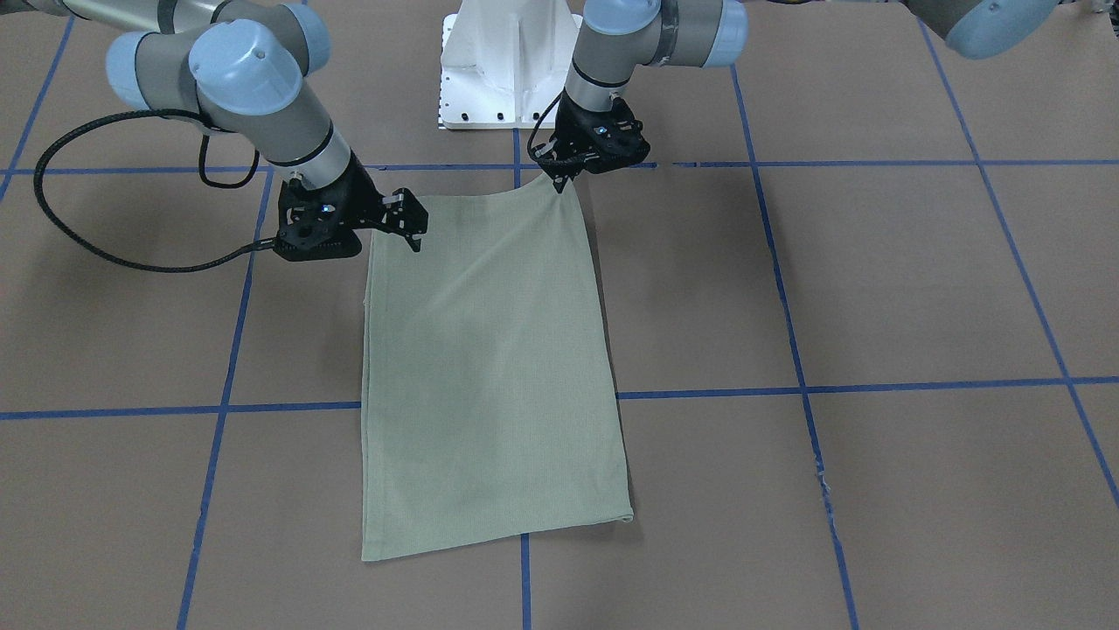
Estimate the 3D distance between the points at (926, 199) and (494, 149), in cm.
72.9
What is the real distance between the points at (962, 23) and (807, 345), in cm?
44.6
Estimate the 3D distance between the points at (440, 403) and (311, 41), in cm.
46.0
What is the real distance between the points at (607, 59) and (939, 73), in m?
0.82
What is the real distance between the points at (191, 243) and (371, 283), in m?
0.29
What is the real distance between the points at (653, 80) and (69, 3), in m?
0.83
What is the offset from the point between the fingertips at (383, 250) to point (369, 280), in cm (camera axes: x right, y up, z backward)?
-5.4, -3.1, -11.3
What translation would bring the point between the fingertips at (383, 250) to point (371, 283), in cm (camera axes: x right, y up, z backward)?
-5.2, -3.6, -11.7
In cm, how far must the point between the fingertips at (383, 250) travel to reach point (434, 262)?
14.1
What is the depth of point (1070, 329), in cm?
92.1
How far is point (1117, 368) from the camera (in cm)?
89.4
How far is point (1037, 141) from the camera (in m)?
1.08
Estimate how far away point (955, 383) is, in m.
0.88
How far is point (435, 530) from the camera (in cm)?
75.4
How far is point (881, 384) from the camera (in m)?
0.87
